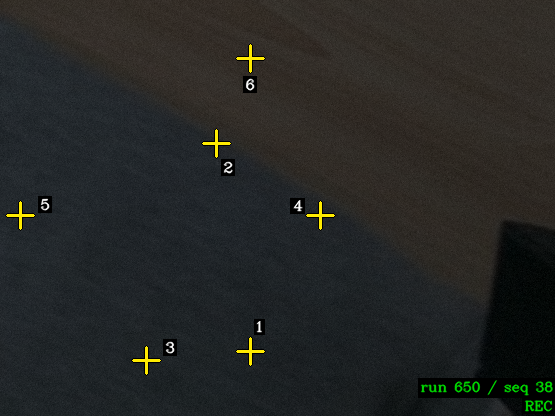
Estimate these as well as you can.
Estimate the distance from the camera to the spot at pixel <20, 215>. Seen from the camera, the spot at pixel <20, 215> lies at a depth of 179 millimetres.
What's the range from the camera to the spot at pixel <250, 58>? Along the camera's viewing axis, the spot at pixel <250, 58> is 217 millimetres out.
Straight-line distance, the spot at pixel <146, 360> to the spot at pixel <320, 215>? The Euclidean distance from the spot at pixel <146, 360> to the spot at pixel <320, 215> measures 61 millimetres.
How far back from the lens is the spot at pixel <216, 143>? From the viewpoint of this photo, the spot at pixel <216, 143> is 195 millimetres away.
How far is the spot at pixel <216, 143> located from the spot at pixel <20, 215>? The distance separating the spot at pixel <216, 143> and the spot at pixel <20, 215> is roughly 58 millimetres.
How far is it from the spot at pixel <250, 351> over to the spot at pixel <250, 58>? The segment joining the spot at pixel <250, 351> and the spot at pixel <250, 58> has a length of 95 millimetres.
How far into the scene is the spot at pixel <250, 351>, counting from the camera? In camera coordinates, the spot at pixel <250, 351> has a depth of 170 millimetres.
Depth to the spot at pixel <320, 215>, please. By my estimate, the spot at pixel <320, 215> is 190 millimetres from the camera.
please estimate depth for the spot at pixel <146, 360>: The distance between the camera and the spot at pixel <146, 360> comes out to 166 millimetres.
